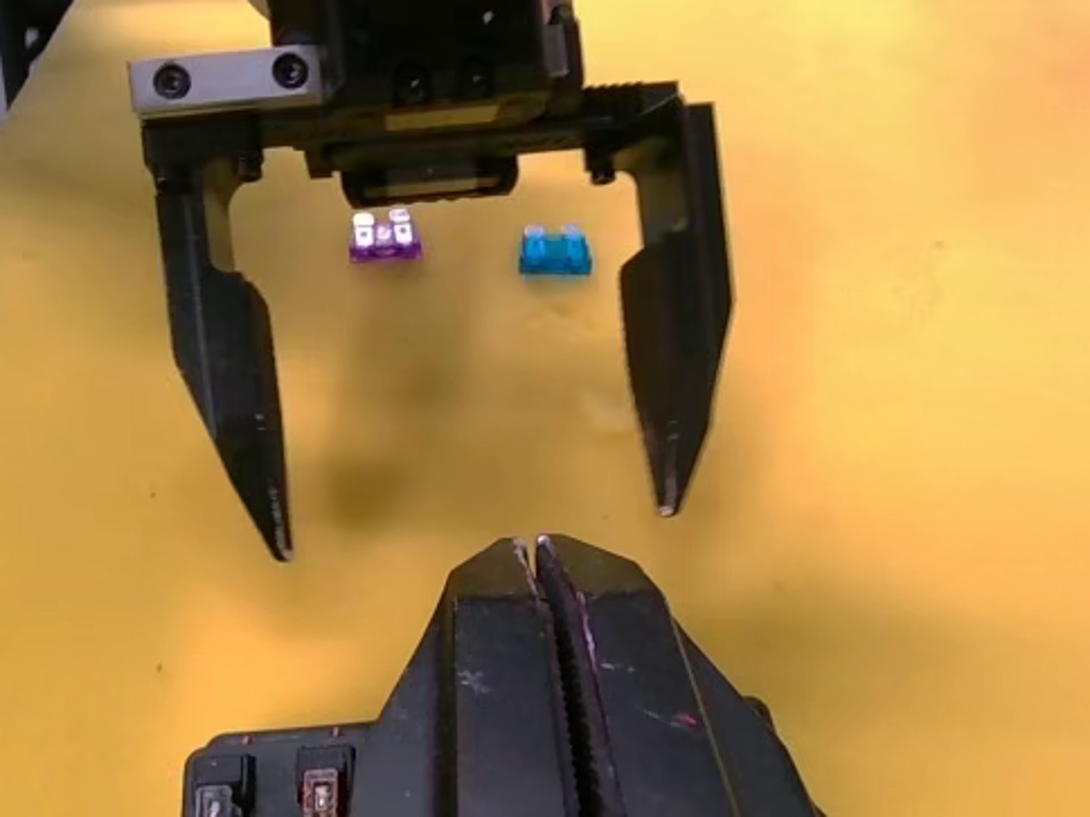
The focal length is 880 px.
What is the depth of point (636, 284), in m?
0.17
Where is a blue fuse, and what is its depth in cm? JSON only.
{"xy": [548, 255], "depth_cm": 22.3}
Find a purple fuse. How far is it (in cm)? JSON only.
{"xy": [377, 239], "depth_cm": 22.8}
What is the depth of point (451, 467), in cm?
19.4
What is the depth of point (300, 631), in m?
0.17
